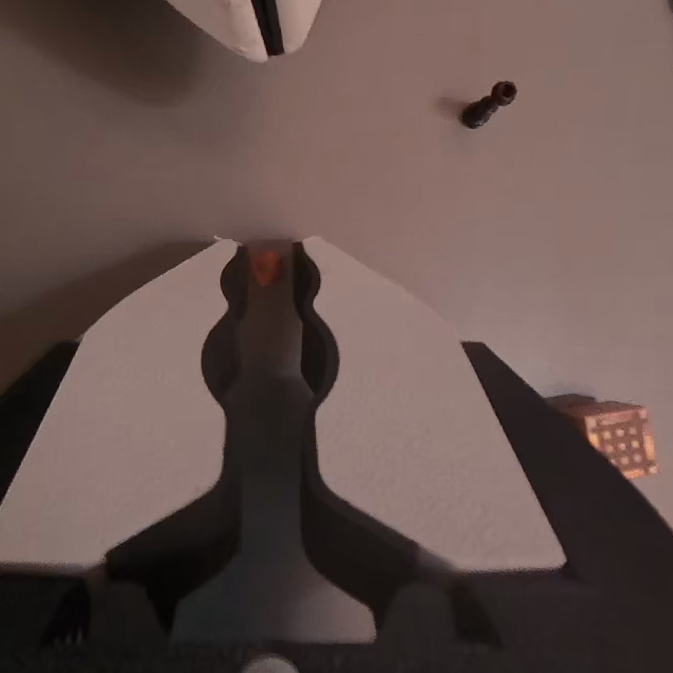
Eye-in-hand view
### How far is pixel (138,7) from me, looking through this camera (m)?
The camera is 0.137 m from pixel (138,7).

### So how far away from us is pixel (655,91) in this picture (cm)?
Its depth is about 16.8 cm.

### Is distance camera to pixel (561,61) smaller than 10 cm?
No.

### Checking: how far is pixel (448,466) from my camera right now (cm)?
7.8 cm from the camera.

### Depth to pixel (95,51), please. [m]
Looks like 0.135 m.

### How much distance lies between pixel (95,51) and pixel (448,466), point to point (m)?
The distance is about 0.129 m.

